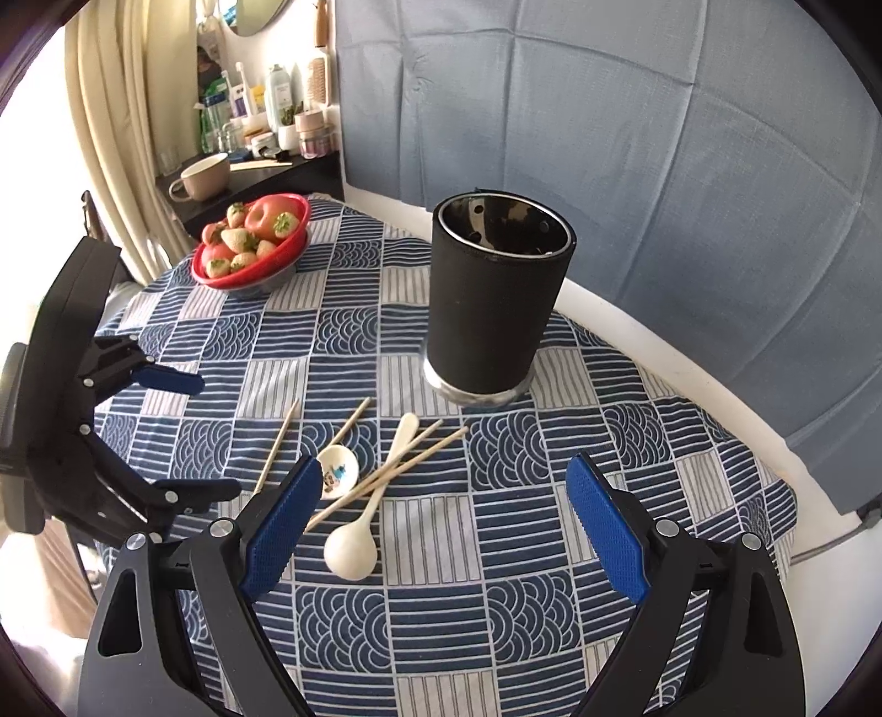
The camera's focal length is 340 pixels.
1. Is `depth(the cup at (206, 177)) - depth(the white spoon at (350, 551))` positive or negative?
positive
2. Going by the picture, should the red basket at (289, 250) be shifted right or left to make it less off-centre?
right
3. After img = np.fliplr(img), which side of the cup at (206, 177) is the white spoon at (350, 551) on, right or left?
left
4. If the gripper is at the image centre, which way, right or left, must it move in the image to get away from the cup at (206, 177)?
right
